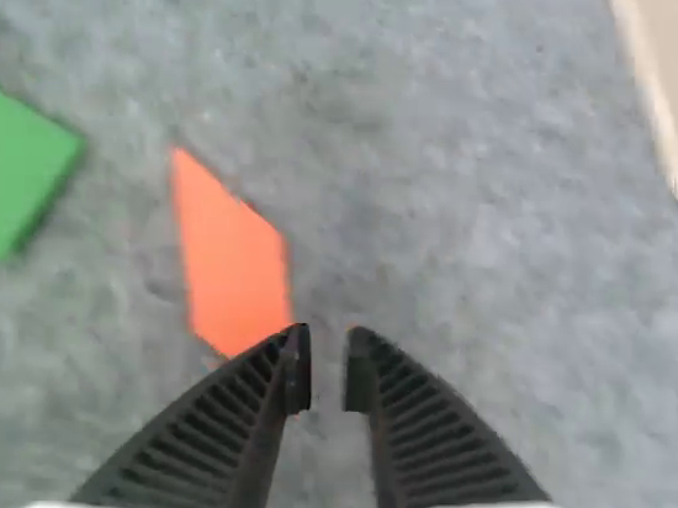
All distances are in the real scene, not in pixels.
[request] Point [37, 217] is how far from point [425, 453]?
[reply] 0.111 m.
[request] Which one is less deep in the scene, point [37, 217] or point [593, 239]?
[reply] Point [37, 217].
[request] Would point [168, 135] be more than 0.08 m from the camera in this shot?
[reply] Yep.
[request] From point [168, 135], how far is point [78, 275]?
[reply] 0.047 m.
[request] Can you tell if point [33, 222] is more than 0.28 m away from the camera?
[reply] Nope.
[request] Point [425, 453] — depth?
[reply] 0.090 m.
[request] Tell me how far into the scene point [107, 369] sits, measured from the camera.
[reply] 0.147 m.
